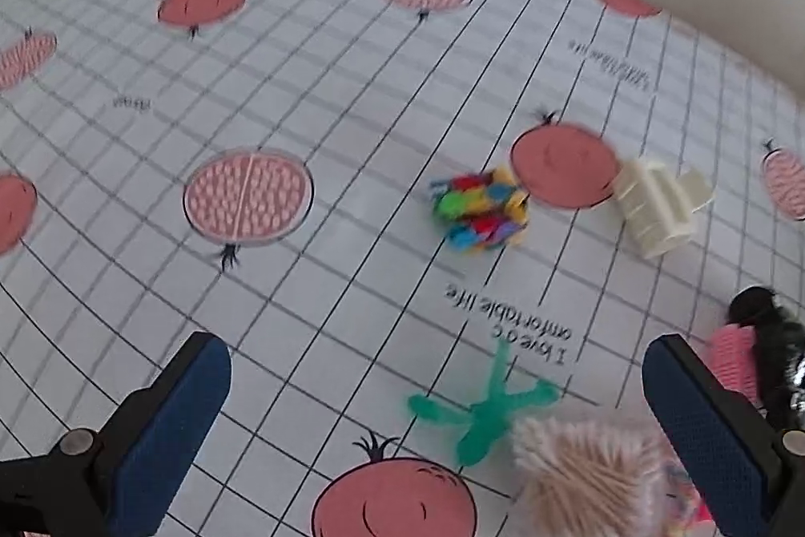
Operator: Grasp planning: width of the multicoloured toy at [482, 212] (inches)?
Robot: Maybe 1.7 in.
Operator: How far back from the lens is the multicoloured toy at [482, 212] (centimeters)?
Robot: 22.7 cm or so.
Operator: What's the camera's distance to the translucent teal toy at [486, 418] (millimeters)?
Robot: The camera is 208 mm from the translucent teal toy at [486, 418].
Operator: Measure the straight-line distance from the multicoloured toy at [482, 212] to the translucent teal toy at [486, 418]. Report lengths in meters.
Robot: Around 0.096 m.
